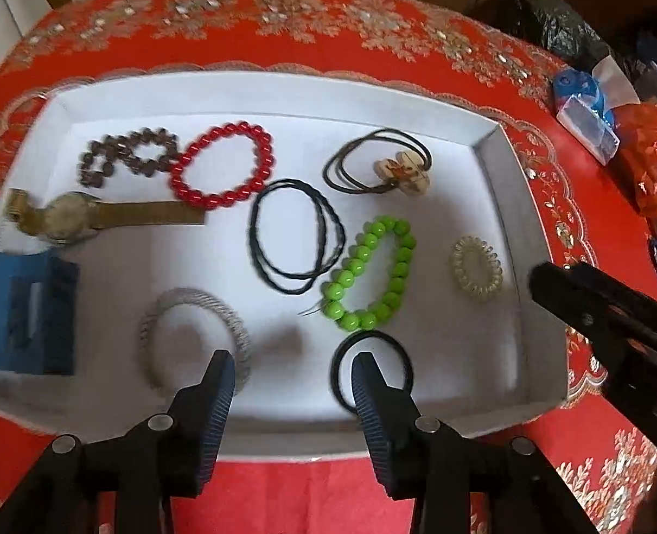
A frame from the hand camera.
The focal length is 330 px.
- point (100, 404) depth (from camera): 13 cm.
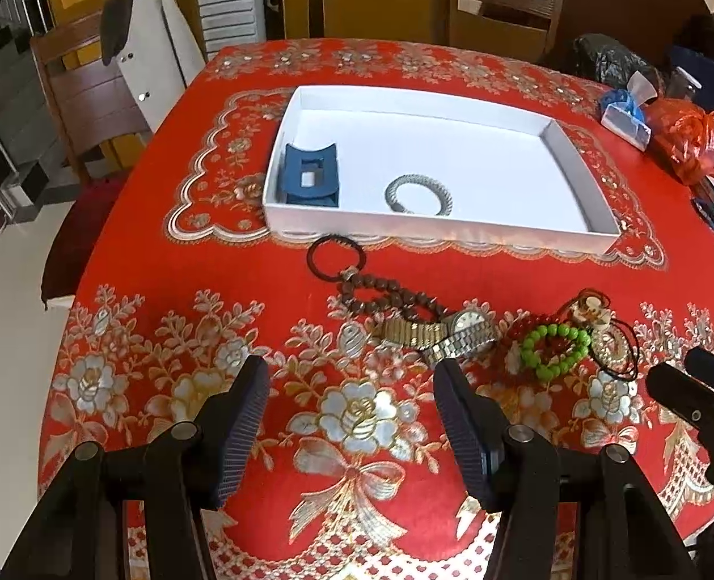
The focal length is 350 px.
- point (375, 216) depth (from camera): 26 cm.
